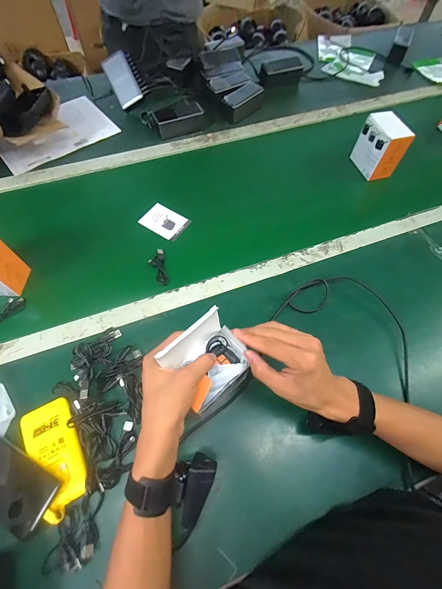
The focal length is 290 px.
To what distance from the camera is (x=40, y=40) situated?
1.85 m

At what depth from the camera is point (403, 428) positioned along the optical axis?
359 millimetres

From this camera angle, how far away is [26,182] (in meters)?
0.68

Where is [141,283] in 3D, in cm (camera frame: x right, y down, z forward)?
(-25.0, -3.5, 89.0)

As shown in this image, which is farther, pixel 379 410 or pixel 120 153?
pixel 120 153

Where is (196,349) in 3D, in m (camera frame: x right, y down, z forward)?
(-0.033, 0.075, 0.386)

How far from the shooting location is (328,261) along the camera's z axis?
1.953 feet

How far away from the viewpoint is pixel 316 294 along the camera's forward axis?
553 mm

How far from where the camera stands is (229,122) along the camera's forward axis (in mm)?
828

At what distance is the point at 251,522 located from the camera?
0.39 meters

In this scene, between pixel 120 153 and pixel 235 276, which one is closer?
pixel 235 276

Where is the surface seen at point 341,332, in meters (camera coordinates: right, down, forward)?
(0.228, 0.072, 0.542)

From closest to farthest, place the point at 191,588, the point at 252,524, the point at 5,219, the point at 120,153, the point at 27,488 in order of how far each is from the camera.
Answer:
the point at 191,588 → the point at 252,524 → the point at 27,488 → the point at 5,219 → the point at 120,153

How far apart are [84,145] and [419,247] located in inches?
33.93

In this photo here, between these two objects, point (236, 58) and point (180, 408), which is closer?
point (180, 408)

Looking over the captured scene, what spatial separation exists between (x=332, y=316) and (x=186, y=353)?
31.0 centimetres

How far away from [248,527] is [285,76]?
1.14 metres

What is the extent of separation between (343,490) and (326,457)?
1.73 inches

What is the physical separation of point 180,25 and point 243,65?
0.36 metres

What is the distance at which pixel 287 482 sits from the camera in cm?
41.1

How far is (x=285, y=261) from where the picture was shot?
59.9 centimetres

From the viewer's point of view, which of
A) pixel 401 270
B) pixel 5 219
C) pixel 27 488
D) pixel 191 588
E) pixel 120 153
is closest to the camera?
pixel 191 588

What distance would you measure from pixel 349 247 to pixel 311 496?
47.3 centimetres
